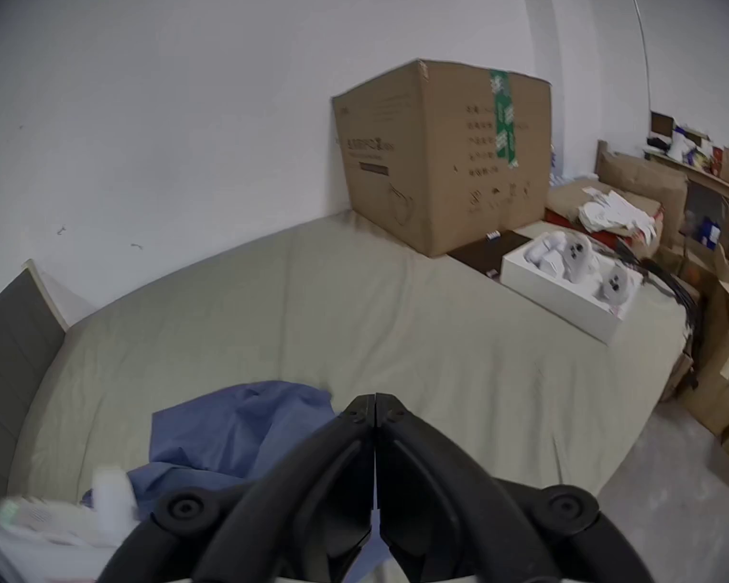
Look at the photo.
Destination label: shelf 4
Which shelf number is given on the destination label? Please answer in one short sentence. The destination label gives shelf number 4.
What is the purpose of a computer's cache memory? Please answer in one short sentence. Cache memory stores frequently used data so that the processor can access it quickly.
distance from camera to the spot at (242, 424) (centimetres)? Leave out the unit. 35.5
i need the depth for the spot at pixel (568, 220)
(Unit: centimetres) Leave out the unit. 75.0
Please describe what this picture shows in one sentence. The picture shows a black gripper above a bed with a pale cover, on which lie a crumpled blue cloth, a large cardboard box and a white box holding controllers, with further boxes and clutter to the right.
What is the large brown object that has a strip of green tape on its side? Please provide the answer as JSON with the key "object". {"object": "cardboard box"}
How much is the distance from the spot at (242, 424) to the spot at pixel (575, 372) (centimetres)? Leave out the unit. 52.6
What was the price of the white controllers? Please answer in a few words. The photo cannot show that.
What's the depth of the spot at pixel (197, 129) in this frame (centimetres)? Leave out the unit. 75.9
